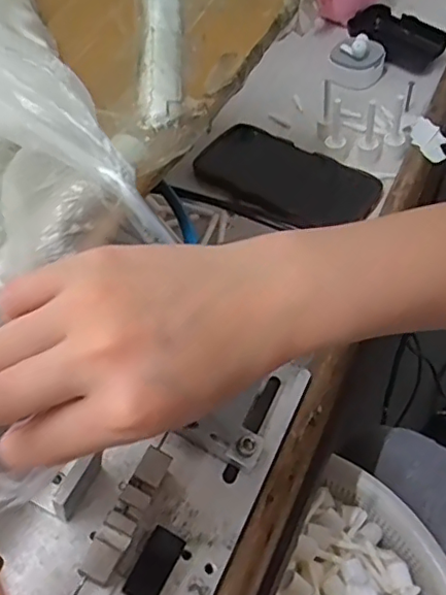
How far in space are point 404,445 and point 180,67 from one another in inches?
16.93

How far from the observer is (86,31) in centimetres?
42.8

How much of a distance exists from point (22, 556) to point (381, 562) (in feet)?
1.07

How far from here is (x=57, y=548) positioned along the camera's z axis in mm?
320

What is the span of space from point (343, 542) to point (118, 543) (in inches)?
11.18

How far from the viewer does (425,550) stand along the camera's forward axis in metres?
0.51

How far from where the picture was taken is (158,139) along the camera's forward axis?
0.33 metres

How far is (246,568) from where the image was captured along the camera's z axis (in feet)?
1.11

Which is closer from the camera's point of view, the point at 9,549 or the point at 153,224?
the point at 153,224

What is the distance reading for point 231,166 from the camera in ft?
1.80

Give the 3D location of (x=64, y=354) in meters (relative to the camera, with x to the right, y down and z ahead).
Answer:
(-0.053, 0.019, 0.196)

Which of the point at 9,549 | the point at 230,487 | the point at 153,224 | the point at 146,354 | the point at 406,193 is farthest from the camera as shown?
the point at 406,193

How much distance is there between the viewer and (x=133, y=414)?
19.3 cm

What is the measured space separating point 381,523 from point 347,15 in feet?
1.83

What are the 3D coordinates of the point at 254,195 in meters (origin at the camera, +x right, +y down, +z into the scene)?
(0.029, -0.093, 0.528)

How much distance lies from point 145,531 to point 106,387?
0.17 meters

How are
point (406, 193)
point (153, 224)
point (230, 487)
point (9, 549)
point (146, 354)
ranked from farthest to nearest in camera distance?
1. point (406, 193)
2. point (230, 487)
3. point (9, 549)
4. point (153, 224)
5. point (146, 354)

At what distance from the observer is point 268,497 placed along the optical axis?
0.36 meters

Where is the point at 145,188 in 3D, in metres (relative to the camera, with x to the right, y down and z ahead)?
(-0.044, -0.062, 0.331)

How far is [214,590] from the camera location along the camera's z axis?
0.33 m

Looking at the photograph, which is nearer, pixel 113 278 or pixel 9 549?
pixel 113 278

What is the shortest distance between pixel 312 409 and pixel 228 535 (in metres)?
0.10

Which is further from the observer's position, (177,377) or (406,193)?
(406,193)
